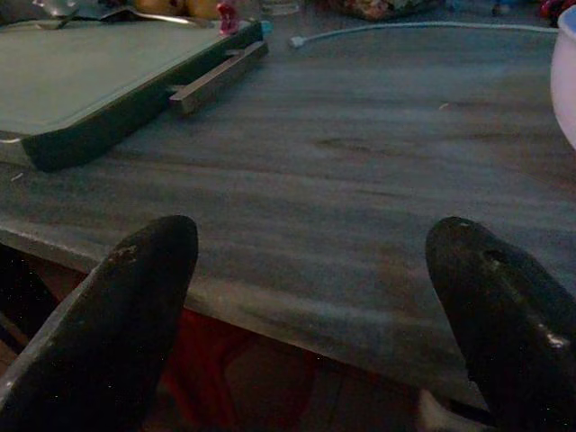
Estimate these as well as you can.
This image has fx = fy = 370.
<question>Next, the distance between the spot at (187, 137) and the spot at (249, 53). Give it in m.</question>
<answer>0.145</answer>
<question>Which sits in front relative to the camera, the spot at (40, 182) or the spot at (307, 88)?</question>
<answer>spot at (40, 182)</answer>
<question>How much distance separates the camera from the spot at (339, 250)? Give it in m.</question>
<answer>0.141</answer>
